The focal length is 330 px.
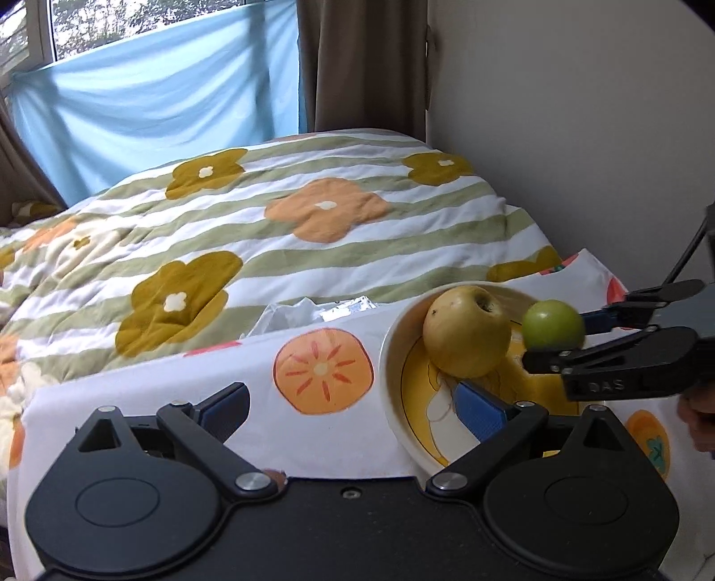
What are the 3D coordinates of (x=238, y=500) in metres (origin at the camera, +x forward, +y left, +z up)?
(0.056, 0.023, -0.038)

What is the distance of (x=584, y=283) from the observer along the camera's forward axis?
1.102 ft

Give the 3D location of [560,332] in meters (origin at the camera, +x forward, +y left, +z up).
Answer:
(0.209, -0.152, -0.016)

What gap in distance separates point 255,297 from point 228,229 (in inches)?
9.79

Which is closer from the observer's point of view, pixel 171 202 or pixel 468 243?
pixel 468 243

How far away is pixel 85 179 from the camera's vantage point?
1045mm

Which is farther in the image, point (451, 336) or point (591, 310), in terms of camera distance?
point (591, 310)

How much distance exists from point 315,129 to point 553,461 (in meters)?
1.446

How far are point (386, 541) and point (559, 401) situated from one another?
259mm

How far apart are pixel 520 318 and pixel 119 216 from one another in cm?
104.5

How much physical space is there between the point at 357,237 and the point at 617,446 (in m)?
0.669

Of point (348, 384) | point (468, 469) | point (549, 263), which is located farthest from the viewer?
point (549, 263)

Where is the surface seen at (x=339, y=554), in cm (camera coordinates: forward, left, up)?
(4.4, 0.2, -4.0)

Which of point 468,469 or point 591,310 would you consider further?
point 591,310

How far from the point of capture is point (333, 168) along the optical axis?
90.4cm

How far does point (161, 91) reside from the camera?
0.973m

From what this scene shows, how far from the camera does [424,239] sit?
2.269ft

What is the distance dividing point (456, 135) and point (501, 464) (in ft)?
4.356

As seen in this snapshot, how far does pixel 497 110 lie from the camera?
0.873 metres

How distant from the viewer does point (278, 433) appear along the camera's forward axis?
238 millimetres

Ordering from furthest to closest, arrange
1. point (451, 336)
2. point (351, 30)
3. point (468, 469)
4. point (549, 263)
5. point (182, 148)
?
point (182, 148)
point (351, 30)
point (549, 263)
point (451, 336)
point (468, 469)

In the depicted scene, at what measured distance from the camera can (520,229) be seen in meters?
0.684

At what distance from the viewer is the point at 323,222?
730mm
